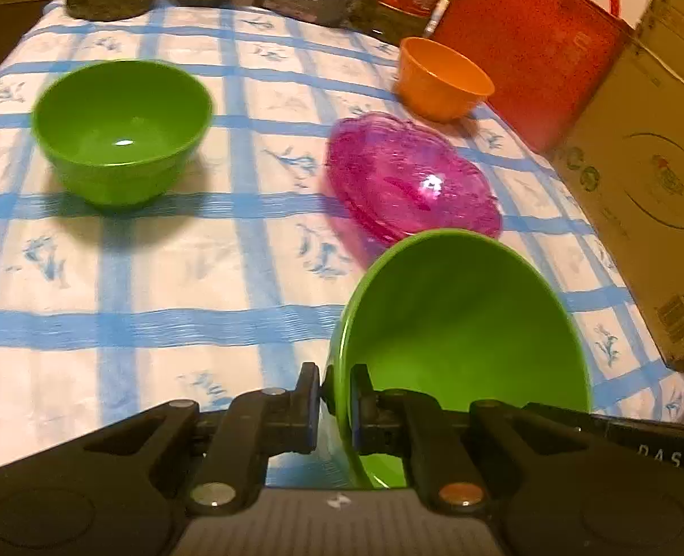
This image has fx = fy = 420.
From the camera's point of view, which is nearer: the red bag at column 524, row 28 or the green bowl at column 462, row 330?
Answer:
The green bowl.
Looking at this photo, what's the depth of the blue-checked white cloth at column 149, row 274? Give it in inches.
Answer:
11.4 in.
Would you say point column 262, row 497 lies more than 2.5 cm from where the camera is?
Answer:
Yes.
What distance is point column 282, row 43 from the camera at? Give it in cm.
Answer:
56.2 cm.
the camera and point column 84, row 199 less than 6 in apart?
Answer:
No.
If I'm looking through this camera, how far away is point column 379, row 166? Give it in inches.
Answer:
17.0 in.
